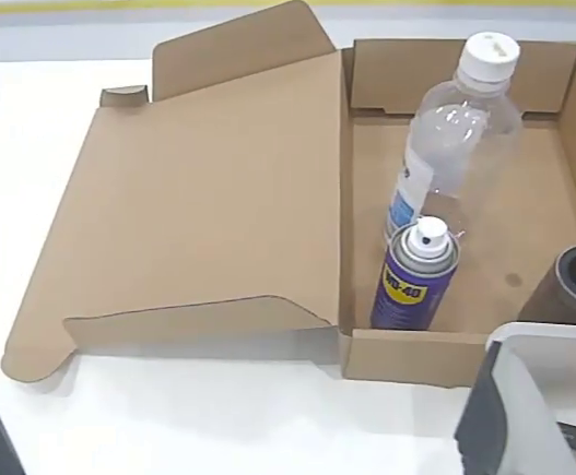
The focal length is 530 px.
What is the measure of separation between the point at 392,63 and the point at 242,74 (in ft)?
0.48

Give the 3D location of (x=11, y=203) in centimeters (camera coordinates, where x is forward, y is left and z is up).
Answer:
(50.4, 27.6, 3.7)

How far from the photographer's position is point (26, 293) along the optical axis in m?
0.43

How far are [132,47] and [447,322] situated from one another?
6.699 ft

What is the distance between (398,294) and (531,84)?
0.975ft

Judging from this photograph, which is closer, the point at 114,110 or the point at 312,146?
the point at 312,146

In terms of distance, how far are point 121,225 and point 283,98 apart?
19.1cm

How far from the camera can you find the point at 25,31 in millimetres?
2269

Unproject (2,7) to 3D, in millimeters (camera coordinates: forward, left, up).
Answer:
(2372, 1297, 1063)

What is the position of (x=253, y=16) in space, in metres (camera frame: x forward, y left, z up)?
(0.531, 0.034, 0.210)

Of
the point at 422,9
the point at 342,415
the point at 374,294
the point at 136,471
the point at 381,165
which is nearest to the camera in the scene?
the point at 136,471

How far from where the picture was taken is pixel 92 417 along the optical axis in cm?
36.4

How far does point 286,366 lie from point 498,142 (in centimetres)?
20.6

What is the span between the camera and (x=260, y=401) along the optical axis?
0.37m

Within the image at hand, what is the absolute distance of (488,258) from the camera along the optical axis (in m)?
0.46

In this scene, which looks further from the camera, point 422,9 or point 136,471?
point 422,9

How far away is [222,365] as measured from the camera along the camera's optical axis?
39.2 centimetres

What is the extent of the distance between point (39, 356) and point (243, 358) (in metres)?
0.16

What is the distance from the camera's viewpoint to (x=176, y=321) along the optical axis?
33.8 cm

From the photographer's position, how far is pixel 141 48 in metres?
2.13

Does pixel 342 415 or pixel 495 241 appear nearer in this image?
pixel 342 415

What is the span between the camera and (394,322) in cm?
38.3

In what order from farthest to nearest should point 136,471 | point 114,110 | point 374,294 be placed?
point 114,110 > point 374,294 > point 136,471
